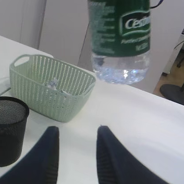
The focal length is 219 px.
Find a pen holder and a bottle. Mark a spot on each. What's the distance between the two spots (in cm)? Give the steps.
Pen holder: pixel (3, 129), depth ≈ 37.4 cm
Bottle: pixel (119, 34), depth ≈ 20.0 cm
Gap in the image plane ≈ 20.2 cm
Depth gap = 37.4 - 20.0 = 17.4 cm
Straight-line distance = sqrt(gap in the image plane^2 + depth gap^2) = sqrt(20.2^2 + 17.4^2) = 26.7 cm
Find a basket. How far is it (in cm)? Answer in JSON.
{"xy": [52, 92], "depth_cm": 51.8}
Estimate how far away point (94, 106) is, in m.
0.672
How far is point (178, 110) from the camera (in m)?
0.763
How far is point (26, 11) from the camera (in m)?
1.617
